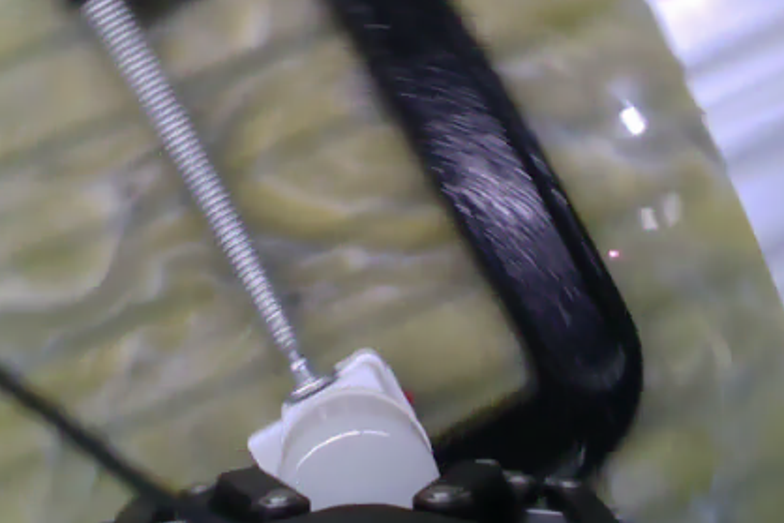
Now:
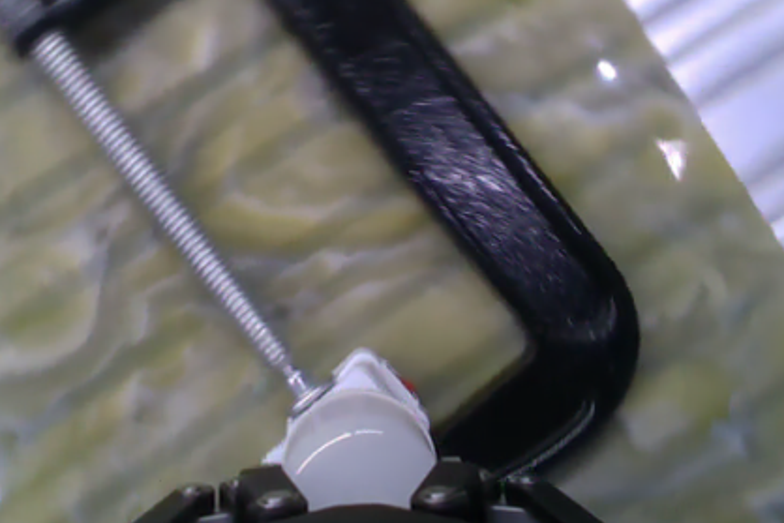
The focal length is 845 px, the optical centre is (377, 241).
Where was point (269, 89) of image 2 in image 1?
[321, 78]
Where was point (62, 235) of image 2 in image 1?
[89, 184]
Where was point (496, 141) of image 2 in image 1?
[531, 168]
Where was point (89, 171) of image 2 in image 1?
[126, 127]
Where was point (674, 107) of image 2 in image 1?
[706, 165]
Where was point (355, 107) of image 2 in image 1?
[396, 111]
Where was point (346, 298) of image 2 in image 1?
[358, 297]
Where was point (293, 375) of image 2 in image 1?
[297, 362]
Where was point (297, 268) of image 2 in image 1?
[317, 259]
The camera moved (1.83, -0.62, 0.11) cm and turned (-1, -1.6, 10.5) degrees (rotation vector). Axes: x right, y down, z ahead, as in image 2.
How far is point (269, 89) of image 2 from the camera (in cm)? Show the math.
Match in image 1: (321, 78)
Lens distortion: small
Without the rotation = (321, 78) rotated by (1, 1.6, -10.5) degrees = (314, 74)
Shift in x = 314 - 269 = 45 px
Pixels from centre = 314 - 377 = -63 px
Depth = (focal length * move right - pixels from centre * move ahead) / shift = (845 * 1.83 - (-63) * 0.11) / 45 = (1546.35 - (-6.93)) / 45 = 1553.28 / 45 = 34.5 cm
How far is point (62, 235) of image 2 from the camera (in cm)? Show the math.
Match in image 1: (89, 184)
Lens distortion: small
Without the rotation = (89, 184) rotated by (1, 1.6, -10.5) degrees = (108, 221)
Shift in x = 108 - 62 = 46 px
Pixels from centre = 108 - 377 = -269 px
Depth = (focal length * move right - pixels from centre * move ahead) / shift = (845 * 1.83 - (-269) * 0.11) / 46 = (1546.35 - (-29.59)) / 46 = 1575.94 / 46 = 34.3 cm
